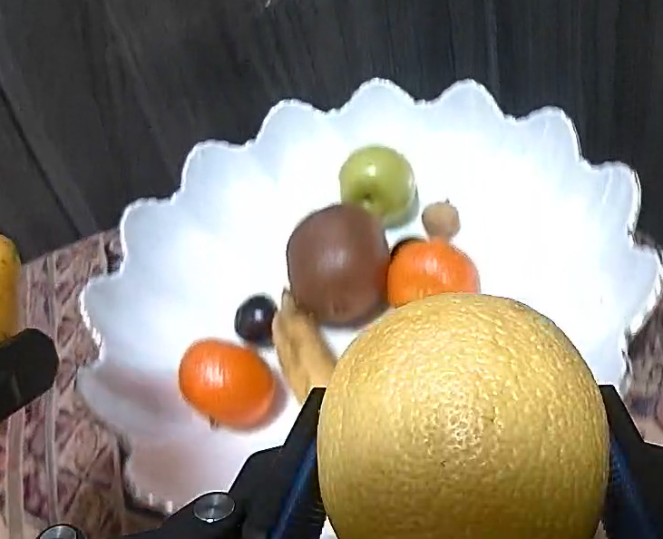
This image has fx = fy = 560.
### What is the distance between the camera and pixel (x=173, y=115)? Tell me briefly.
About 46.1 cm.

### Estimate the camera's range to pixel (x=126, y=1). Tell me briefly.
38.6 cm.

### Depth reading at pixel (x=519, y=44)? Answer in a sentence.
That's 45.7 cm.

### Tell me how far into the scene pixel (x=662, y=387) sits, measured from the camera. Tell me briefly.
Roughly 22.8 cm from the viewpoint.

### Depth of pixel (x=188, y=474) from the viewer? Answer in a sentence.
It's roughly 22.2 cm from the lens.

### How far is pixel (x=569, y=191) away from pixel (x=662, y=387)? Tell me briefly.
11.4 cm or so.

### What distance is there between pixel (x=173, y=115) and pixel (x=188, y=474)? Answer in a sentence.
I'd say 33.0 cm.

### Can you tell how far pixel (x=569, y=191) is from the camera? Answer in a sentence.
I'd say 27.5 cm.

